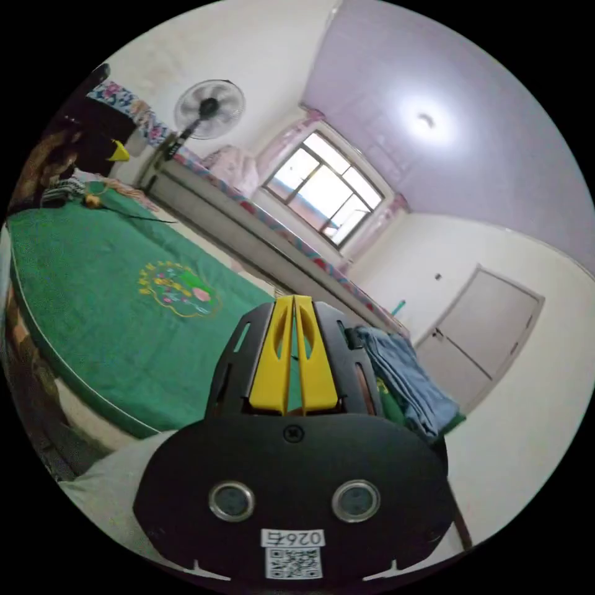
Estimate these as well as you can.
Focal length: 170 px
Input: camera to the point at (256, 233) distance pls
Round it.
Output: 6 feet.
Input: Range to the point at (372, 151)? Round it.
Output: 9 feet.
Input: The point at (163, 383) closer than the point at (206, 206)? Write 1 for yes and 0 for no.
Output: 1
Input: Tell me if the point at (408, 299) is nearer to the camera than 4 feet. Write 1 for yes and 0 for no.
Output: 0
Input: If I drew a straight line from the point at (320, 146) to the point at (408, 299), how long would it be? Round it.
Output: 13 feet.
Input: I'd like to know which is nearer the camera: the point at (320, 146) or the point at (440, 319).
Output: The point at (440, 319).
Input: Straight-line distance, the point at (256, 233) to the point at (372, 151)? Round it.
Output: 12 feet.
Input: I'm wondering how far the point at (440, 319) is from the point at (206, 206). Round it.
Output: 12 feet.
